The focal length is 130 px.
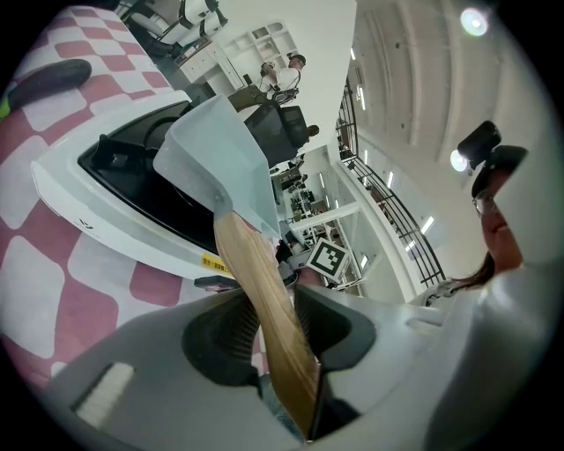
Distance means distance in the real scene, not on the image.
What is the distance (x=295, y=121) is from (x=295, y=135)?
10.7cm

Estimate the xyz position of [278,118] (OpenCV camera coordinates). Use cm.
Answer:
(0.2, -79.5, 84.9)

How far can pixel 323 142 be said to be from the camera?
3135 mm

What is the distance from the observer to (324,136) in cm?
299.1

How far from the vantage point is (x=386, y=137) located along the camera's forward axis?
4857 mm

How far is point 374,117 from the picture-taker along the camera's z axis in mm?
5003

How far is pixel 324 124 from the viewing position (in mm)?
2742

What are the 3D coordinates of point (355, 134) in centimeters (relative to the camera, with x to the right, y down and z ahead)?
(306.8, -357.3, 428.2)

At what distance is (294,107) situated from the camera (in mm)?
795

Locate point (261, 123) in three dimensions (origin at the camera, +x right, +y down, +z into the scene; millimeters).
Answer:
(-130, -747, 852)

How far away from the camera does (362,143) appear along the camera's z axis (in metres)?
6.603

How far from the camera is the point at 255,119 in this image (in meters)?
0.818

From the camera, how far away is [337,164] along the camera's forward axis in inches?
203.16
